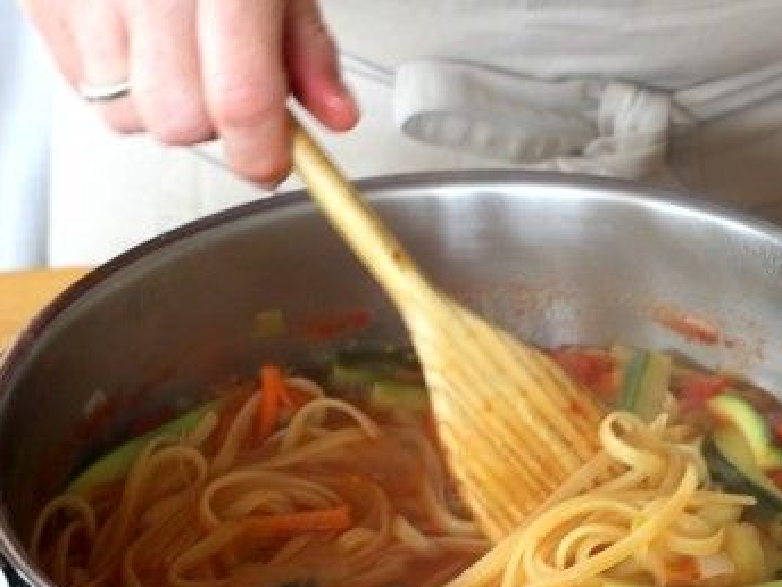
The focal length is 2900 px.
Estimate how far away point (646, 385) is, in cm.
91.0
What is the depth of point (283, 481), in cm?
87.4
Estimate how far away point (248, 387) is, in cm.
91.1
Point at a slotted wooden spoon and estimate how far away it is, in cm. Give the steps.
Position in the image: (469, 369)
Opposite edges: (292, 123), (555, 488)
Span in the image = √((555 - 292)² + (488 - 123)²) = 450 px
True span ≈ 13.1 cm
Distance = focal length · true span / span in the image = 2900 · 13.1 / 450 = 84.4 cm
